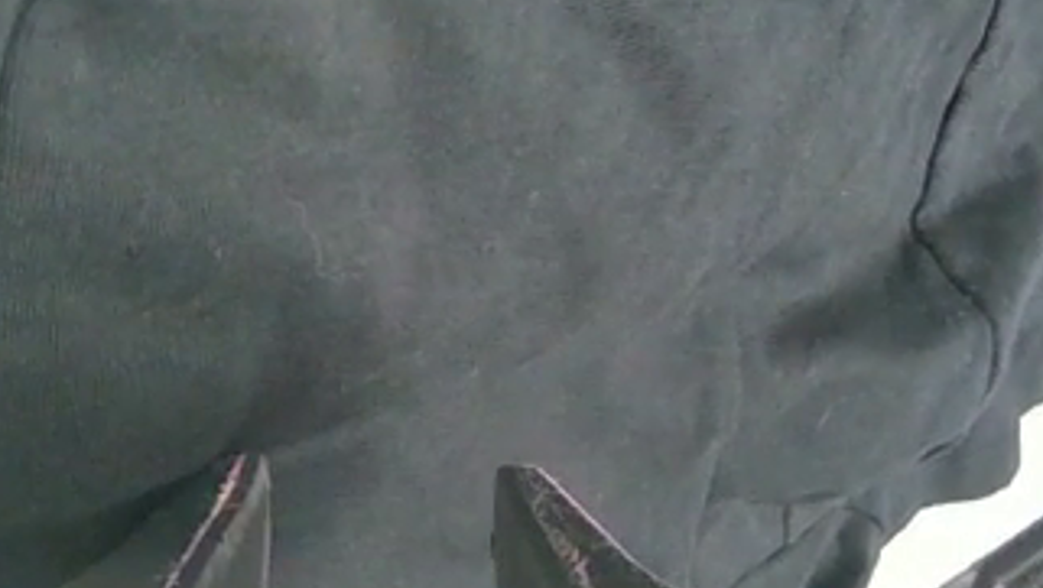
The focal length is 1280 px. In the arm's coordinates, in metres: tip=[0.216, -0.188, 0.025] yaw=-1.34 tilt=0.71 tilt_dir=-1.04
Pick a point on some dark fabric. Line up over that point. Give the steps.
Dark fabric: at (394, 121)
Spot straight below the gripper: (333, 453)
Offset right in the picture ≈ 0.009 m
Offset up in the picture ≈ 0.043 m
Picture right, in the arm's axes = (cos(yaw), sin(yaw)) = (cos(-1.34), sin(-1.34)) = (0.229, -0.973)
Picture up, in the arm's axes = (-sin(yaw), cos(yaw)) = (0.973, 0.229)
Move = offset right * picture right + offset up * picture up = 0.009 * (0.229, -0.973) + 0.043 * (0.973, 0.229) = (0.044, 0.001) m
Target = tip + move = (0.216, -0.188) + (0.044, 0.001) = (0.260, -0.187) m
Distance to move = sqrt(0.044^2 + 0.001^2) = 0.044 m
Lined up to begin with (within 0.02 m)? 0.044 >= 0.02, so no
